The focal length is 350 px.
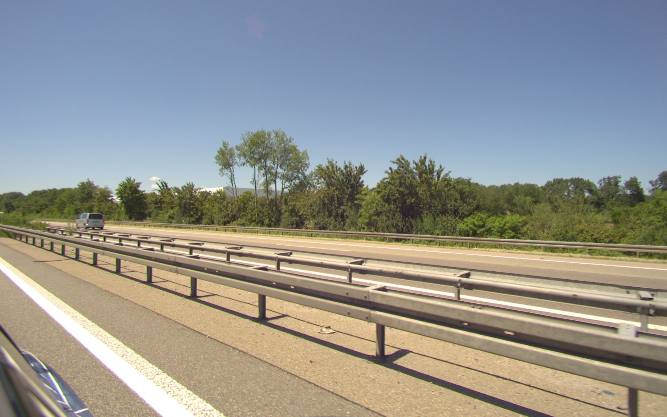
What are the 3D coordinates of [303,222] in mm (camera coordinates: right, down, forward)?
(-2726, 1694, 38696)

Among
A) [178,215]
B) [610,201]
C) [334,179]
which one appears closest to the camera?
[610,201]

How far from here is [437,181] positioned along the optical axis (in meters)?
25.9

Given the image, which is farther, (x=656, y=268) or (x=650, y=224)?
(x=650, y=224)

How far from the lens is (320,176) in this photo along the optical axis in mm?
35894

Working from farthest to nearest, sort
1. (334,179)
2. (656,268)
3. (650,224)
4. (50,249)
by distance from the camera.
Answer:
(334,179) > (650,224) > (50,249) > (656,268)

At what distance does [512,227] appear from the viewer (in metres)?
22.8

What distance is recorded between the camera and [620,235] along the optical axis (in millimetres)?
19298

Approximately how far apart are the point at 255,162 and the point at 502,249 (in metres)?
27.7

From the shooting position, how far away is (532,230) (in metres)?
22.2

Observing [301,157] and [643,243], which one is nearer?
[643,243]

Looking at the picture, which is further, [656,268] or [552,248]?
[552,248]

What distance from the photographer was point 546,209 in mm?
22894

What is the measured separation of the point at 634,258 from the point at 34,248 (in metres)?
26.8

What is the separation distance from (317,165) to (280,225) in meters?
7.51

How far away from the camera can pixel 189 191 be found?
170 feet

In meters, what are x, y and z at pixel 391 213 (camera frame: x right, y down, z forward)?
(5.05, 0.50, 27.68)

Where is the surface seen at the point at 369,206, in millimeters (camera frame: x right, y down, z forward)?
(3622, -55, 30495)

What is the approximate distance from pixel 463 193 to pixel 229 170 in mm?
29527

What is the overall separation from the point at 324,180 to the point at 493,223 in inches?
619

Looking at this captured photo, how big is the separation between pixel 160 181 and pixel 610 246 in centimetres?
6234

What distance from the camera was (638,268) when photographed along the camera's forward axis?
41.5 ft

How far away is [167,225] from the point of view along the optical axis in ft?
164
